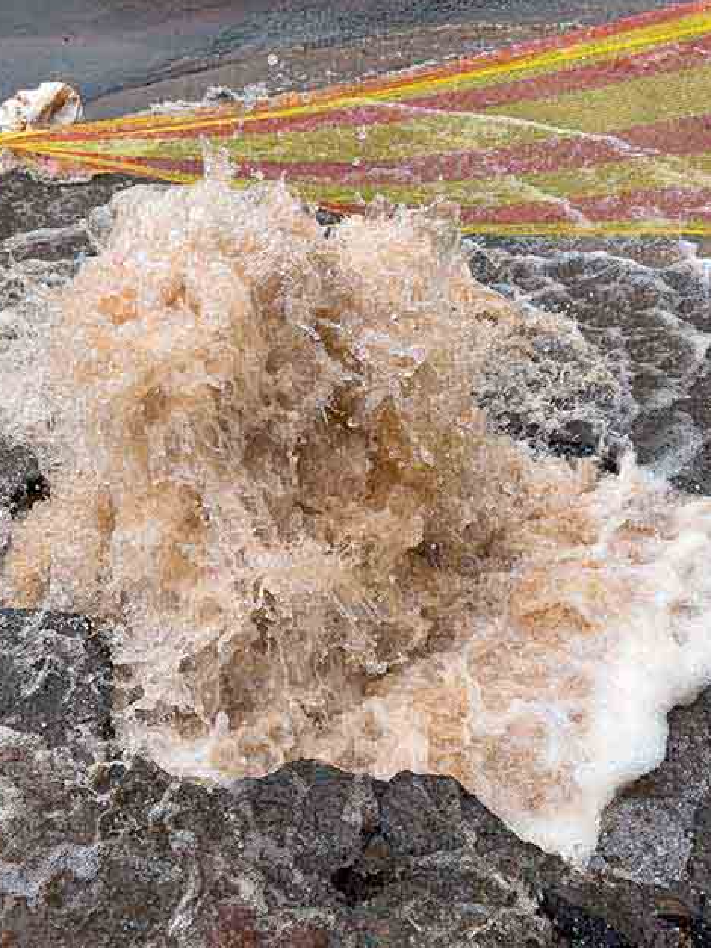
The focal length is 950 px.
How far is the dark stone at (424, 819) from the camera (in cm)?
260.4
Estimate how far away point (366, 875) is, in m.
2.45
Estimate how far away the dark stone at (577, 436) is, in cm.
403.1
